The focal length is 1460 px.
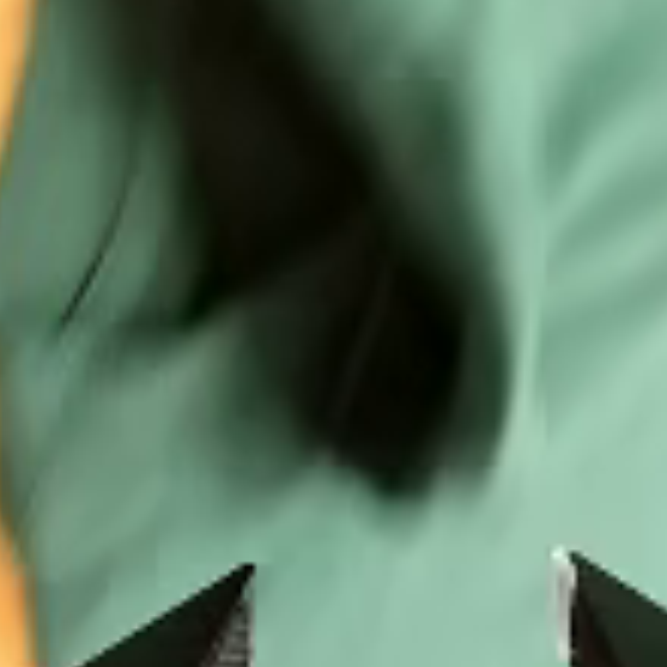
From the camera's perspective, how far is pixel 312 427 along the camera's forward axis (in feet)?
0.721

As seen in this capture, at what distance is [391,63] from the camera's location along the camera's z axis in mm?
204

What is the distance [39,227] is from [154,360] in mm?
29

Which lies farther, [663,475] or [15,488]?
[663,475]

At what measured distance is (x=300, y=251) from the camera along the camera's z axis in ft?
0.667

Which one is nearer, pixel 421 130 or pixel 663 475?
pixel 421 130

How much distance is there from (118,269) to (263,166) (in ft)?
0.084

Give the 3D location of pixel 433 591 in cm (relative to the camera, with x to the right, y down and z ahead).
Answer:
(1.8, 4.7, 26.5)

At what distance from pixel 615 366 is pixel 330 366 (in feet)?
0.295

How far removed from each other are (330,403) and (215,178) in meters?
0.048

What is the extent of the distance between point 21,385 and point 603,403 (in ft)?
0.482

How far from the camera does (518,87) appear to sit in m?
0.229

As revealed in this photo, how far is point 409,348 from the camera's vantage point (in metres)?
0.231

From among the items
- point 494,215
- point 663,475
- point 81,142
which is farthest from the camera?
point 663,475

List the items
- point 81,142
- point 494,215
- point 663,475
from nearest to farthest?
point 81,142 → point 494,215 → point 663,475

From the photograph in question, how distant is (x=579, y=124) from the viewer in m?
0.247

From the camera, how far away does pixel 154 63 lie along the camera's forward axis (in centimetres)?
17.2

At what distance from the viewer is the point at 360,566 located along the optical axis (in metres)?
0.244

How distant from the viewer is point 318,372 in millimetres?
216

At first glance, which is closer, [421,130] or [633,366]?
[421,130]

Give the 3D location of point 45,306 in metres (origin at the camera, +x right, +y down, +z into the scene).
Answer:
(-0.034, -0.003, 0.172)

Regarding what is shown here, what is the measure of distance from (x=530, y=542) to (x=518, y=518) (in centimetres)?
1.0

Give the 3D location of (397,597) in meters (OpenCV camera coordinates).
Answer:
(0.011, 0.047, 0.256)
